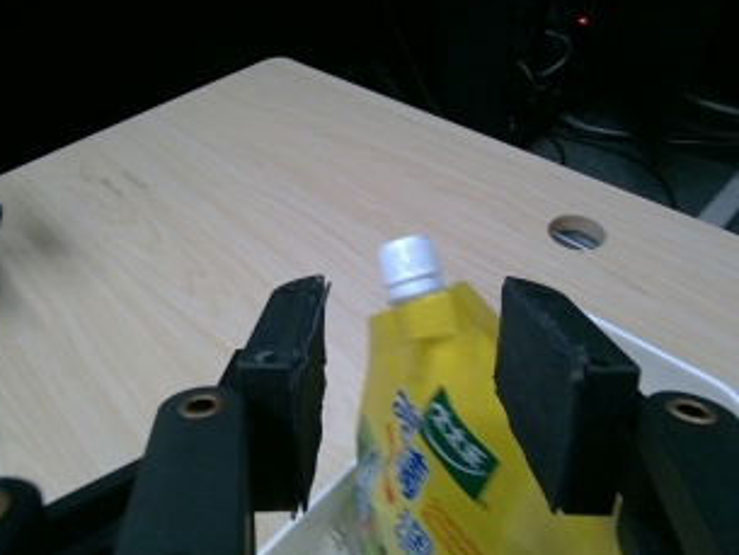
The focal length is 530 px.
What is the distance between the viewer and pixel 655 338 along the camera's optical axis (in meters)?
0.39

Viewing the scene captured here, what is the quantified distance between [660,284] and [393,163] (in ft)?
0.93

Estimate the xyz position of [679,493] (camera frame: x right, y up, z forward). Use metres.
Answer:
(0.033, -0.023, 0.056)

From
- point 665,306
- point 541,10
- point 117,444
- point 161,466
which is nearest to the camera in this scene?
point 161,466

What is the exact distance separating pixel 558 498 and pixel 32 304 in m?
0.50

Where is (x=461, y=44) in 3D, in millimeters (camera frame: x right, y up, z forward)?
(258, 653, 1482)

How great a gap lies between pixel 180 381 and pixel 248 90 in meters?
0.47

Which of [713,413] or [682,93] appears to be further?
[682,93]

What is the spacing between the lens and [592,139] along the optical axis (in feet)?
5.74

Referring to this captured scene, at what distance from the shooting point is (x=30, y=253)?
50.6 centimetres

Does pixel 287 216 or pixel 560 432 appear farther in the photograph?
pixel 287 216

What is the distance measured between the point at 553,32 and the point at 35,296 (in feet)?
5.34

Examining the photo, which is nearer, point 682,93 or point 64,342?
point 64,342

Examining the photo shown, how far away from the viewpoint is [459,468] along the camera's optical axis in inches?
5.60

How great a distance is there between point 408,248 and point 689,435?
4.90 inches

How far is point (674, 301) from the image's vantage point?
0.41m

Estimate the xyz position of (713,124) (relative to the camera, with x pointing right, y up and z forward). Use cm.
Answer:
(110.0, 48.8, 169.5)

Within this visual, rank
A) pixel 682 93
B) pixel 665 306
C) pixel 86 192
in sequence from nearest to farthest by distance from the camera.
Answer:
1. pixel 665 306
2. pixel 86 192
3. pixel 682 93

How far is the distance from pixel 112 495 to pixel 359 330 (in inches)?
13.60

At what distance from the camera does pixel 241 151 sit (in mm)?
607

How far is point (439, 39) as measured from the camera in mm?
1516

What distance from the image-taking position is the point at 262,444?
0.243 feet

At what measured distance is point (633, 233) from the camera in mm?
465
